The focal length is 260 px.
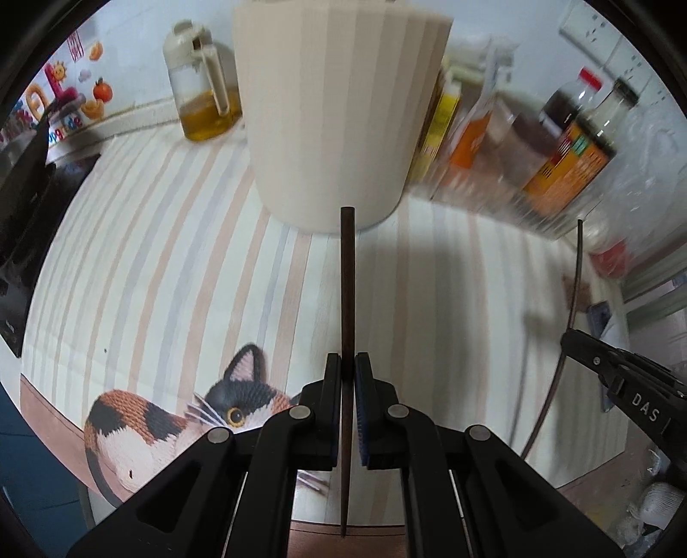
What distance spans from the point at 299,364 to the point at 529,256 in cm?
29.8

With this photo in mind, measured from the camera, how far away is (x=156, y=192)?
0.849ft

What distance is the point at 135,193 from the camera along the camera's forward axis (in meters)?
0.26

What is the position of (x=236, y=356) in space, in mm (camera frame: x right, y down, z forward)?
(-94, 57, 208)

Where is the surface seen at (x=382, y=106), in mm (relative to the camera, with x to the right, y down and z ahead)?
(21, -105, 125)

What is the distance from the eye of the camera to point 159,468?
0.16m

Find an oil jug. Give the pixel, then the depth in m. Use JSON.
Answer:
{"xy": [202, 86], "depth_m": 0.213}

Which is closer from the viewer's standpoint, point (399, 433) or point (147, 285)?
point (399, 433)

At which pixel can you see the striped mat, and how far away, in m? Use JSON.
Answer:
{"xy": [172, 258], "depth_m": 0.232}

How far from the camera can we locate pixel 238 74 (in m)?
0.11

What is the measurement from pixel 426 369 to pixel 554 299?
20.8cm

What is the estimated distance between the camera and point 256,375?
0.670ft

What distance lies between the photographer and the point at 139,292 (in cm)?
21.5

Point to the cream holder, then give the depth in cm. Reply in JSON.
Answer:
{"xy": [339, 112], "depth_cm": 12.5}

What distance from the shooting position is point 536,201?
0.813ft

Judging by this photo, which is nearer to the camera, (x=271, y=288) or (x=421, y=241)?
(x=271, y=288)

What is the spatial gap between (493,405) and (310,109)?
0.927 ft

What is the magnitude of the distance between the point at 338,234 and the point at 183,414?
226 mm

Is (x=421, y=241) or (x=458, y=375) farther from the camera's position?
(x=421, y=241)

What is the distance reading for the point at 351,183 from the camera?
0.608ft
